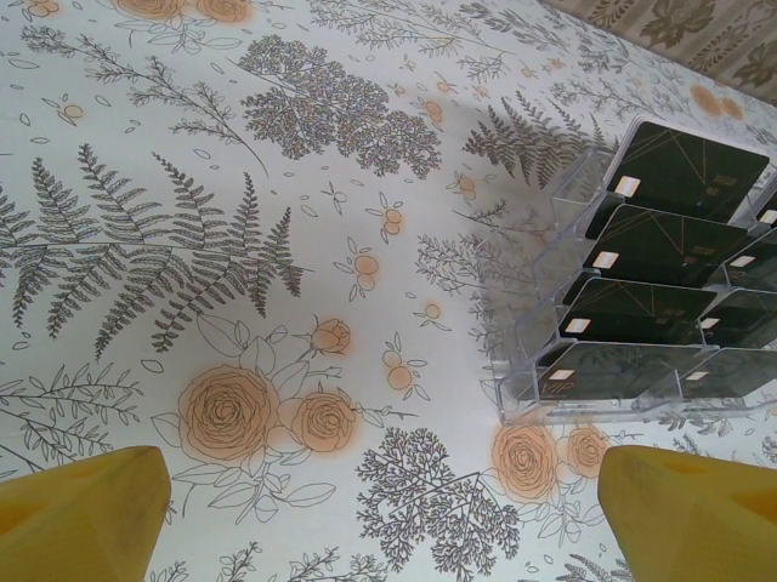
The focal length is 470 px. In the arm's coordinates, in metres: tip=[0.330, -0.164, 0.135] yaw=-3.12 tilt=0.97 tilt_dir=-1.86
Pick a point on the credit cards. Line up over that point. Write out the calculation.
Credit cards: at (681, 230)
Going straight down, the gripper lands at: (285, 494)
Offset right in the picture ≈ 0.154 m
Offset up in the picture ≈ 0.109 m
Picture right, in the arm's axes = (cos(yaw), sin(yaw)) = (cos(-3.12), sin(-3.12)) = (-1.000, -0.022)
Picture up, in the arm's axes = (-sin(yaw), cos(yaw)) = (0.022, -1.000)
Move = offset right × picture right + offset up × picture up = 0.154 × (-1.000, -0.022) + 0.109 × (0.022, -1.000) = (-0.152, -0.112) m
Goal = tip + move = (0.330, -0.164) + (-0.152, -0.112) = (0.178, -0.276) m
Length of the move = √((-0.152)² + (-0.112)²) = 0.189 m
Lined up before the move (within 0.02 m)? 0.189 ≥ 0.02, so no
